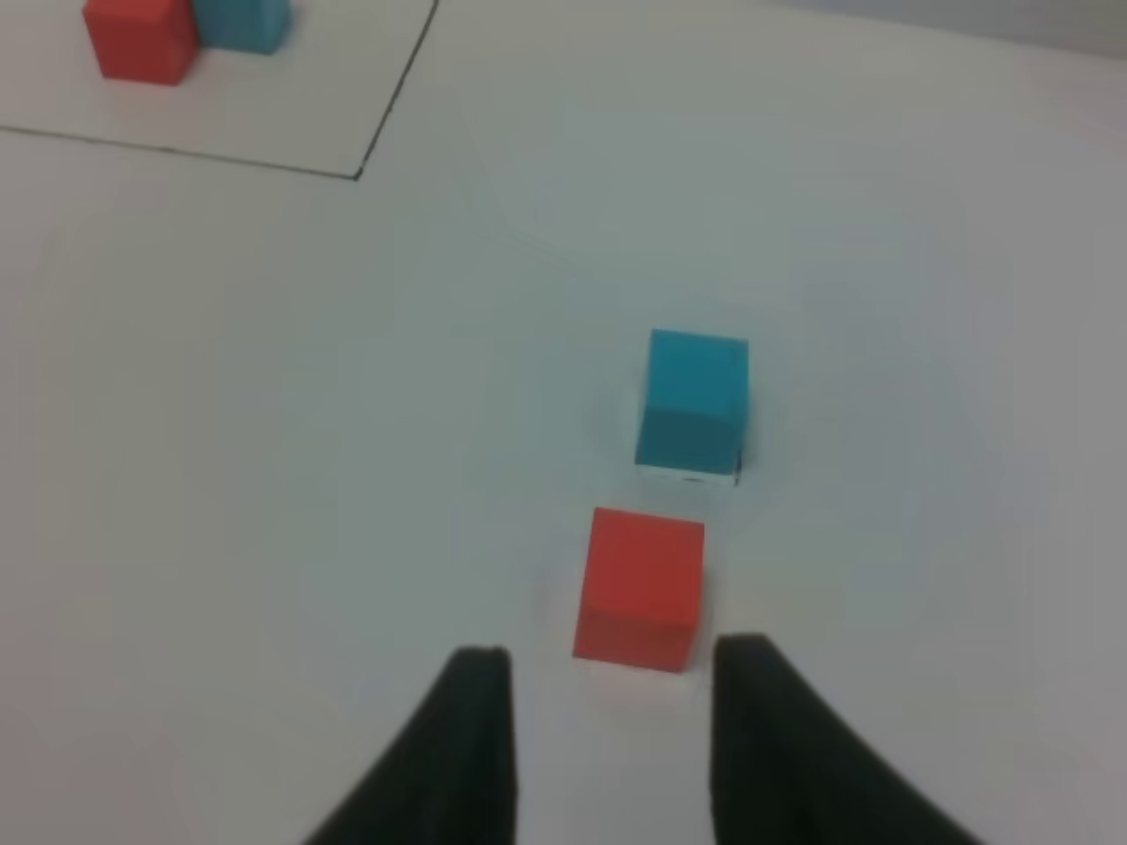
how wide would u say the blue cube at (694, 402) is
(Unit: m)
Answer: Around 0.039 meters
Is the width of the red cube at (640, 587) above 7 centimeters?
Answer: No
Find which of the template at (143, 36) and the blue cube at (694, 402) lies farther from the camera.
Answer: The template
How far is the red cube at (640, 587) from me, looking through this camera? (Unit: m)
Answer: Around 0.346 meters
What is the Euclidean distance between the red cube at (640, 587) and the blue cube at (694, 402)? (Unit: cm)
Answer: Around 8.6 centimeters
